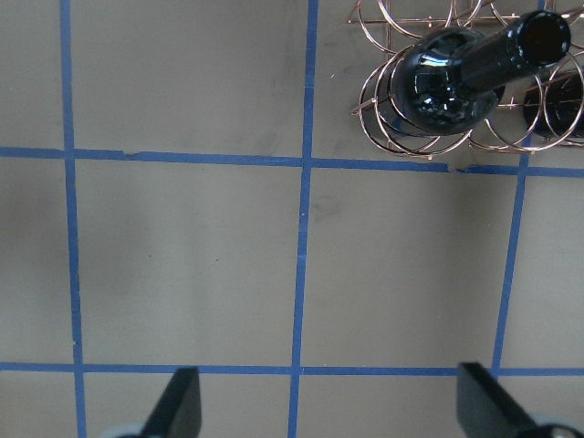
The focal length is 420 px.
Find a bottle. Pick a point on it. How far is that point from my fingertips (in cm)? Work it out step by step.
Where the fingertips would meet: at (325, 374), depth ≈ 16.0 cm
Bottle: at (447, 84), depth ≈ 26.5 cm
Forward = object depth - fingertip depth = 26.5 - 16.0 = 10.5 cm
Right of the fingertips ≈ 8.4 cm
Down from the fingertips ≈ -14.3 cm
Distance = sqrt(forward^2 + right^2 + down^2) = sqrt(10.5^2 + 8.4^2 + (-14.3)^2) = 19.6 cm
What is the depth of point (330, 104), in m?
0.439
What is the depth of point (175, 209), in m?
0.450
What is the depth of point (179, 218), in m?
0.452
